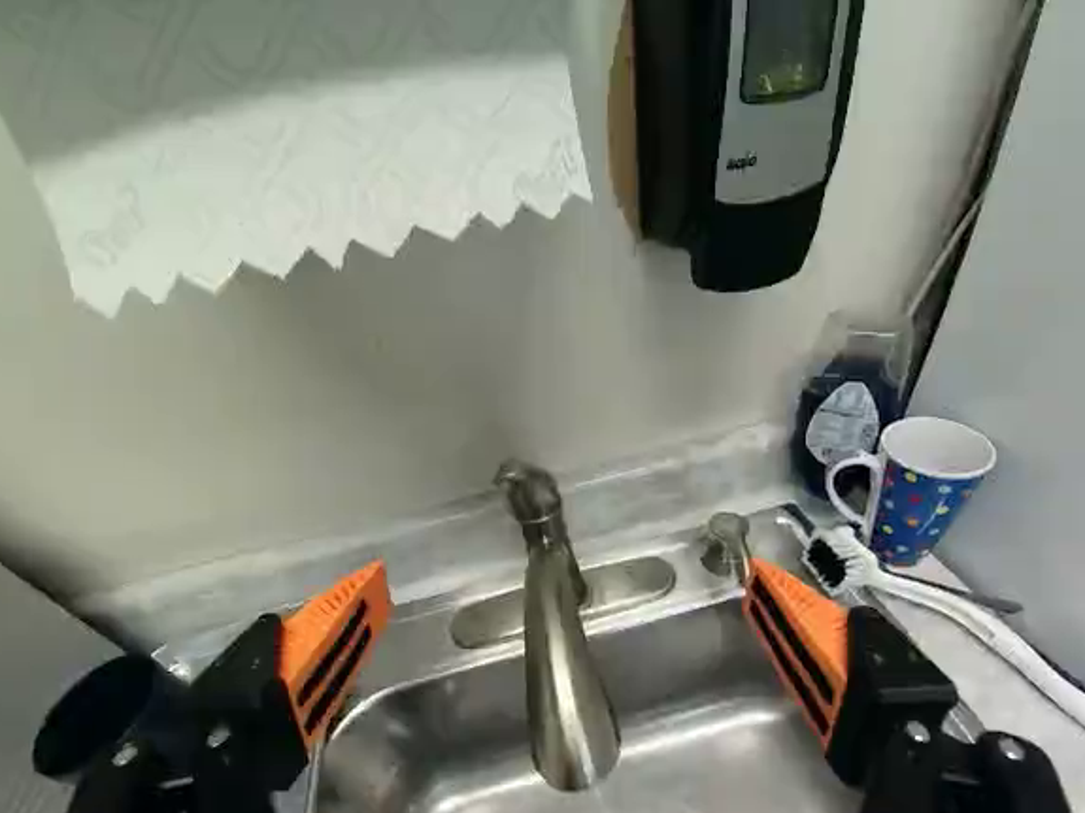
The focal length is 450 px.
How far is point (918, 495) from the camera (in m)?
0.410
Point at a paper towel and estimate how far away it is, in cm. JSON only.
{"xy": [202, 136], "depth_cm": 15.9}
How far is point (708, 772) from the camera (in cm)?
54.7
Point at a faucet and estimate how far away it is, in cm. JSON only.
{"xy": [572, 723], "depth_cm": 24.1}
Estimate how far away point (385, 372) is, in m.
0.420
